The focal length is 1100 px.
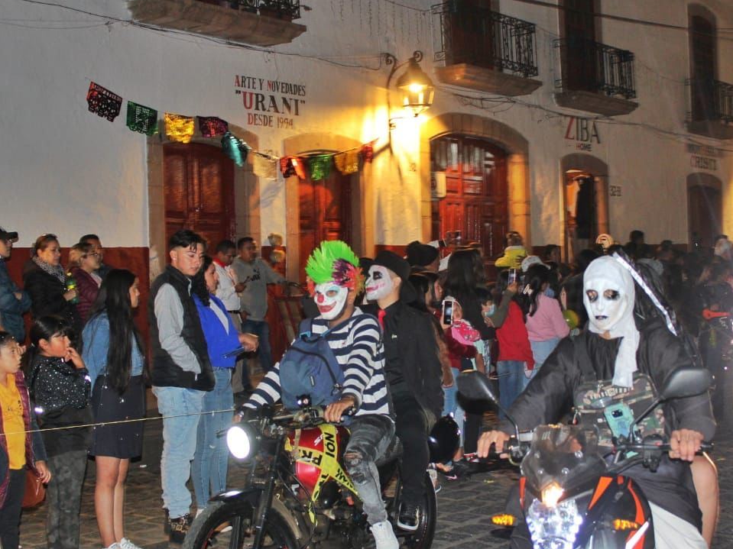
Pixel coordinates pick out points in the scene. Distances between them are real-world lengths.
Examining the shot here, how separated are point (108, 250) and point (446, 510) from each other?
6.38 metres

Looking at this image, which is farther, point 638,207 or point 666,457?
point 638,207

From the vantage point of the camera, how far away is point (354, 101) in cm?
1585

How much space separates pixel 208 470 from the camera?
7223 mm

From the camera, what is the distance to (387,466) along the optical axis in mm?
5943

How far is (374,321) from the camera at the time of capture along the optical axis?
5841 mm

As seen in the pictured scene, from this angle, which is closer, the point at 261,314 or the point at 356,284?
the point at 356,284

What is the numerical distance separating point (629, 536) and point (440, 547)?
9.69 ft

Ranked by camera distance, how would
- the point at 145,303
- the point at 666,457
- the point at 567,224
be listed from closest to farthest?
the point at 666,457 < the point at 145,303 < the point at 567,224

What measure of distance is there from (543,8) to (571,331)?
33.5ft

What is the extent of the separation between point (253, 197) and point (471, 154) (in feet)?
18.2

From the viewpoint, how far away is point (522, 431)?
4145mm

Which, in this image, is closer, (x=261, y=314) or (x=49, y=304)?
(x=49, y=304)

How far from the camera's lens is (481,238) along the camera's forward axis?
744 inches

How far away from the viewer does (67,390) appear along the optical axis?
6.12 m

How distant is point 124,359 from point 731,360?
7158 mm

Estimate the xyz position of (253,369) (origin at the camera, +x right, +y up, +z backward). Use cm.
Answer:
(-149, -126, -1444)

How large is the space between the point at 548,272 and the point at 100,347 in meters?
5.75

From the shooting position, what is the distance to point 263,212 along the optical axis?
47.5 ft

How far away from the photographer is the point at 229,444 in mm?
5193

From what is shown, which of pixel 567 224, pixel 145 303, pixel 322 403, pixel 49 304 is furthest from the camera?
pixel 567 224

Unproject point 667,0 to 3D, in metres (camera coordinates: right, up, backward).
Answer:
(6.55, 5.96, -23.77)

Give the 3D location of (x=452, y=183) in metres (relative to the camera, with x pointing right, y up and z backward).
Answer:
(1.44, 1.51, -18.24)
